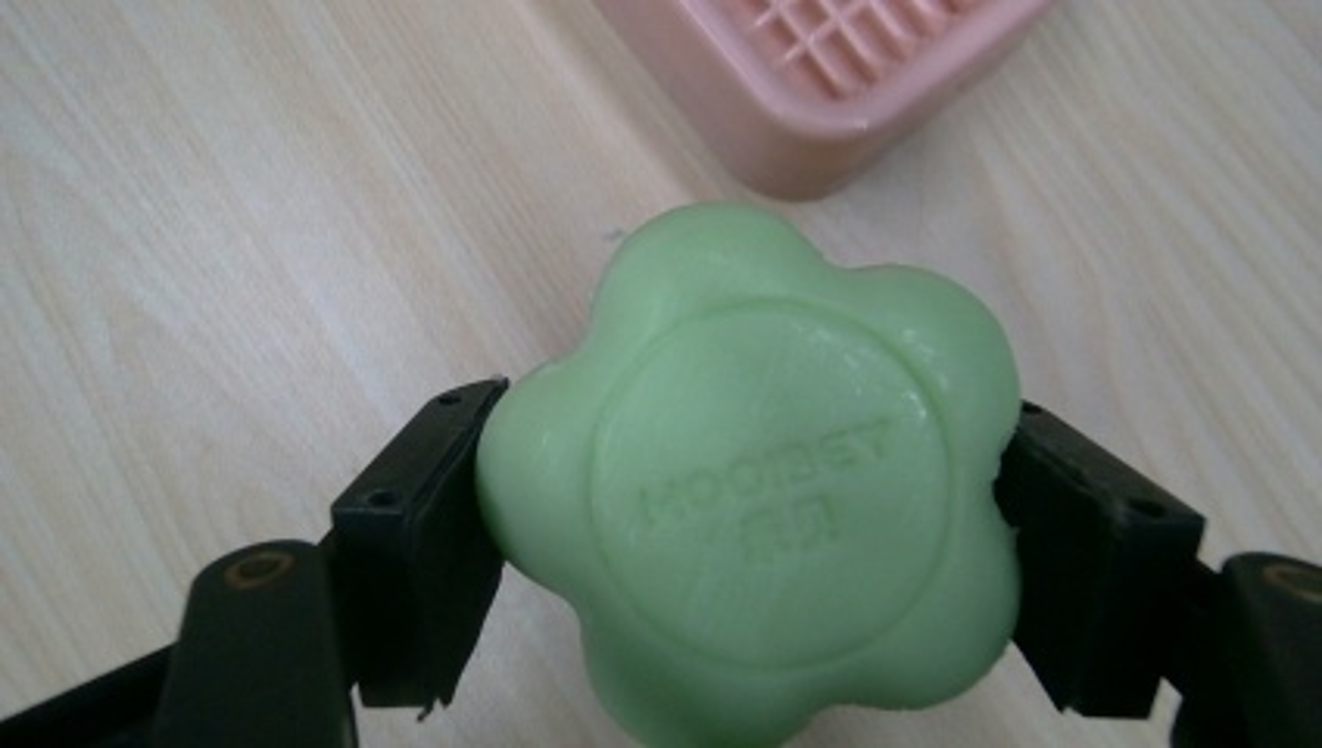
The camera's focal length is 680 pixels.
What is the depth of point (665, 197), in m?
0.16
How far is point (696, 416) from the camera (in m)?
0.07
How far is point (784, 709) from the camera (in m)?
0.07
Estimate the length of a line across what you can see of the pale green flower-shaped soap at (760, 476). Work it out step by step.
Real size ≈ 5.7 cm
Opposite edges: (478, 476), (993, 476)
Size in the image = 993 - 478 = 515 px
